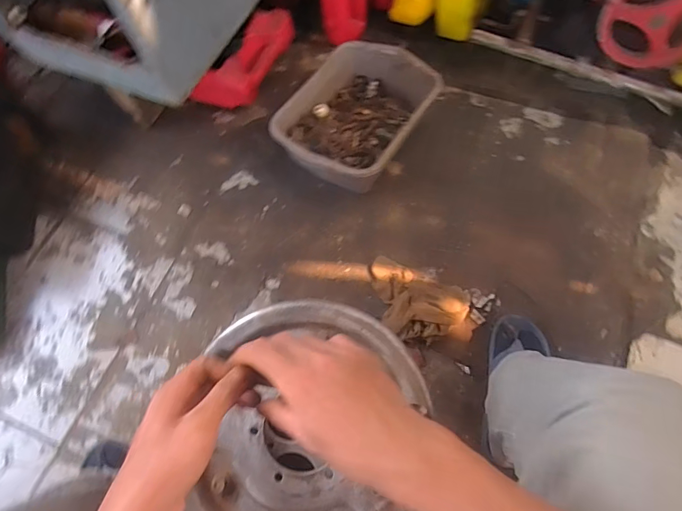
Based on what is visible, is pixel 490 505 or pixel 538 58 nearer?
pixel 490 505

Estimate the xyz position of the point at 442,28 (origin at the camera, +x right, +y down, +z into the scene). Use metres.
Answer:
(0.255, -0.568, 1.056)

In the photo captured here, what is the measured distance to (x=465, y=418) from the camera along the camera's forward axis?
29.07 inches

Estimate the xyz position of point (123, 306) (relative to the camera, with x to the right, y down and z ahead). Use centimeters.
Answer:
(-44.5, 10.3, 86.5)

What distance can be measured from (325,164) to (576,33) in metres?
0.62

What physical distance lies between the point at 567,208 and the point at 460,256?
0.25 metres

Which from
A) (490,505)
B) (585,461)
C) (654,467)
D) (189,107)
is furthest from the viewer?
(189,107)

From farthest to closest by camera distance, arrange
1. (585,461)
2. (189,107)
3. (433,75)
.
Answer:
(189,107) → (433,75) → (585,461)

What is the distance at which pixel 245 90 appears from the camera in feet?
3.31

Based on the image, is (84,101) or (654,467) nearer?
(654,467)

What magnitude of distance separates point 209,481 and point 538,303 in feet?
2.15

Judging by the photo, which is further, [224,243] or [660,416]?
[224,243]

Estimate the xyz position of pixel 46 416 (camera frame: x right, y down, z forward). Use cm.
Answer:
(-54.3, 29.7, 77.9)

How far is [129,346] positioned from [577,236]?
2.995ft

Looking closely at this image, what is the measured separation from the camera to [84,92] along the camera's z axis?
108.3 centimetres

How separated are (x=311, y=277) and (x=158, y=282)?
322 mm

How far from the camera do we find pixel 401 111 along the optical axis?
990 millimetres

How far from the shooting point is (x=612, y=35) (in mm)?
828

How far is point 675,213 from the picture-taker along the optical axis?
890 millimetres

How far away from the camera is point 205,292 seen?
34.22 inches

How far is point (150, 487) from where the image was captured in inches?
10.48

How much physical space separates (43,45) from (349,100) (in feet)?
2.07

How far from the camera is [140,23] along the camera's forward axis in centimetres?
67.9
